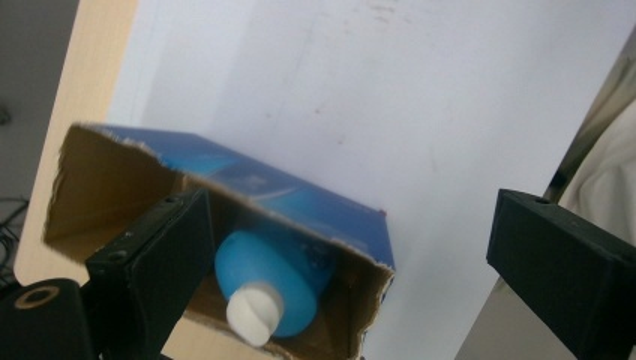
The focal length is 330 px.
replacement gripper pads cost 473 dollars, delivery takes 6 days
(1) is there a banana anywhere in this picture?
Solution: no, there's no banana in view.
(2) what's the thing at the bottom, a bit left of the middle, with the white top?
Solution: a blue bottle with a white cap
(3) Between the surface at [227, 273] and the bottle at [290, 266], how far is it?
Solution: Just about 45 millimetres.
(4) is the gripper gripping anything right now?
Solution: no, its jaws are open with nothing gripped between them.
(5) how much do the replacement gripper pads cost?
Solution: 473 dollars
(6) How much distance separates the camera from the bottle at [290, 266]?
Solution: Around 236 millimetres.
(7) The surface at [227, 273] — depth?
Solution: The surface at [227, 273] sits about 232 millimetres away.
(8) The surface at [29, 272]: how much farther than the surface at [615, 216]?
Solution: The surface at [29, 272] is 58 millimetres farther back.
